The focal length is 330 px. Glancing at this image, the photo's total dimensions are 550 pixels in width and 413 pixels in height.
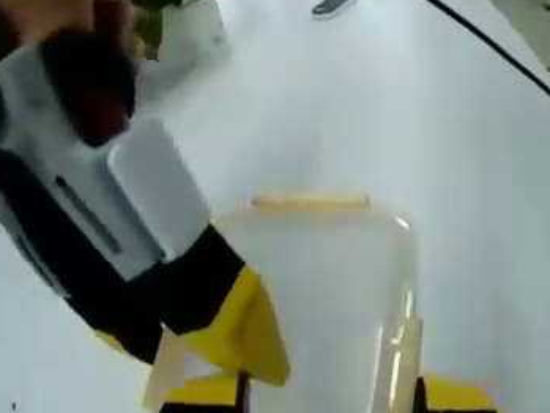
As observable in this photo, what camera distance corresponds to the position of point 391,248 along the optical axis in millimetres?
213

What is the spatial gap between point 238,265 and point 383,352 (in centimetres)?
12.9

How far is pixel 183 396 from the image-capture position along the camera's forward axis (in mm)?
83

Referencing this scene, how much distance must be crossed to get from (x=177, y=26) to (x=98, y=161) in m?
0.500

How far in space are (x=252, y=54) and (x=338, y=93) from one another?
21.4 centimetres

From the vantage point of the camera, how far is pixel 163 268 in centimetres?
7.9

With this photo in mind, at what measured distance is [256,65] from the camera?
455 mm

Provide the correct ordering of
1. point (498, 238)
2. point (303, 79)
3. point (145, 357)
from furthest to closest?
point (303, 79) → point (498, 238) → point (145, 357)

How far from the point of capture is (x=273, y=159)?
1.019 ft

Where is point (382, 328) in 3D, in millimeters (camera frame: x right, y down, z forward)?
(63, 74, 184)

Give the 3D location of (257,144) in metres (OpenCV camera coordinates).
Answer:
(-0.018, -0.063, 0.334)

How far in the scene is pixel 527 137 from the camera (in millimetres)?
223

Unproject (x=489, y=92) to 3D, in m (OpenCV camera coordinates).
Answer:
(0.211, -0.121, 0.272)

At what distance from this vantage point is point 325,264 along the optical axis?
0.225 metres

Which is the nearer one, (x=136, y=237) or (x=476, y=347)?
(x=136, y=237)

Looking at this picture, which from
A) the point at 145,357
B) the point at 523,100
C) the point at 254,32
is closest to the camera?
the point at 145,357

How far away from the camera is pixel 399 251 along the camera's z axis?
210 millimetres

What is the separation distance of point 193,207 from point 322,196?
0.192m

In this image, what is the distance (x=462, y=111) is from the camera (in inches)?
10.53

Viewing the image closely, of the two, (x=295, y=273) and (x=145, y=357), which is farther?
(x=295, y=273)

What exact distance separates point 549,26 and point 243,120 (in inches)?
107.75

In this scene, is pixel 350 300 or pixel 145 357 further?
pixel 350 300

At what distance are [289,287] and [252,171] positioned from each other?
0.418ft
